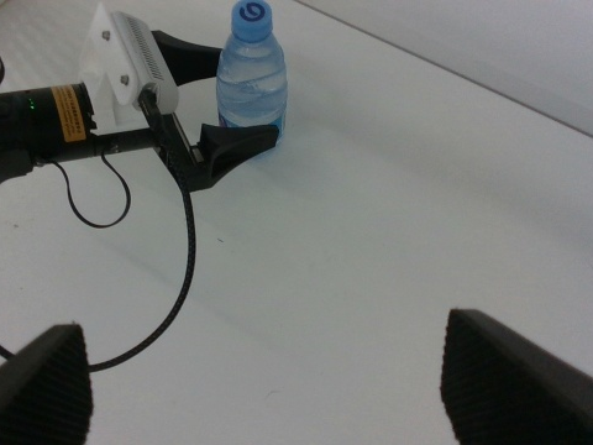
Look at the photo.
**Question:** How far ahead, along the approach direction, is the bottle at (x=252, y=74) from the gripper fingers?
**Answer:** About 38.6 cm

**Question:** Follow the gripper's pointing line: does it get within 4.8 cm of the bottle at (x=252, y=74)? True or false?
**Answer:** True

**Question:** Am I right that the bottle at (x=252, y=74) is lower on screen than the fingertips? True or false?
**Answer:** False

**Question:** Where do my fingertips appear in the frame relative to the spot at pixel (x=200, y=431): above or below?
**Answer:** Above

